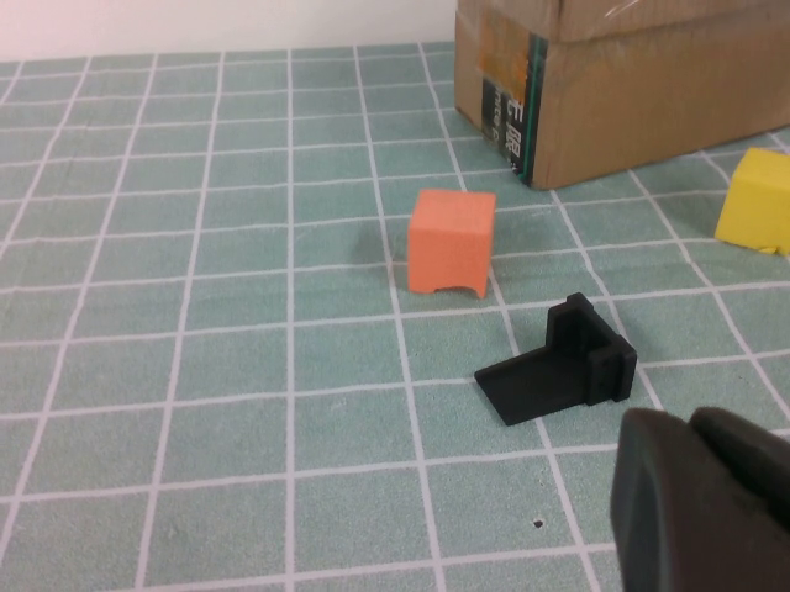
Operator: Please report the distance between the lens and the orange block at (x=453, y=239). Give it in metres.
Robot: 0.328 m
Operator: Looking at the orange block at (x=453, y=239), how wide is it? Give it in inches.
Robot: 1.5 in
